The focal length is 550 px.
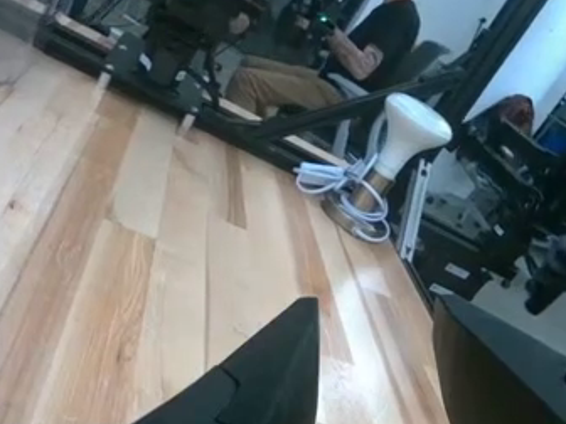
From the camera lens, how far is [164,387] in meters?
0.326

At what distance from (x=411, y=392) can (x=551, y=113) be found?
4.925m

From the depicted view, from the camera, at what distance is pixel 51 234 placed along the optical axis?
15.44 inches

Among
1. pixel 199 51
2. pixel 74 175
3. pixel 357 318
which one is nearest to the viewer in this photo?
pixel 74 175

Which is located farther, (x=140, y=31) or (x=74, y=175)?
(x=140, y=31)

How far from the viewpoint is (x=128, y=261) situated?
0.411 metres

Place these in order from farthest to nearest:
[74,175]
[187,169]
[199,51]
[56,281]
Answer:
[199,51] > [187,169] > [74,175] > [56,281]

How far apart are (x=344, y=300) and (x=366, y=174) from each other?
0.228m

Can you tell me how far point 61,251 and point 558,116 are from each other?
16.768 feet

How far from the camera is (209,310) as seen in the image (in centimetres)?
41.0

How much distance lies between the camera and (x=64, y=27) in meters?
0.697

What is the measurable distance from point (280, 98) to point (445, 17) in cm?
271.7

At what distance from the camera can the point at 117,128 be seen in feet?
1.931

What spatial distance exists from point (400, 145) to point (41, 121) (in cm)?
39.9

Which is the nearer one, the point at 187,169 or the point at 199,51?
the point at 187,169

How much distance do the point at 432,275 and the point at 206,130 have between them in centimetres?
42.2

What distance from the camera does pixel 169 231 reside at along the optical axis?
472 millimetres

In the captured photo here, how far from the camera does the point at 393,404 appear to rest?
0.427m

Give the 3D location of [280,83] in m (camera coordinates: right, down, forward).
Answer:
(-0.006, -0.559, 2.396)

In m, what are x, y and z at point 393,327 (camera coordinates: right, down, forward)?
(0.112, 0.116, 0.541)

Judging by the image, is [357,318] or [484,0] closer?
[357,318]

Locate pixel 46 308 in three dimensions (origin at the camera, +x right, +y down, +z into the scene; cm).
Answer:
(-13.8, 5.7, 33.2)

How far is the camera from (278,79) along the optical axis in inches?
94.21
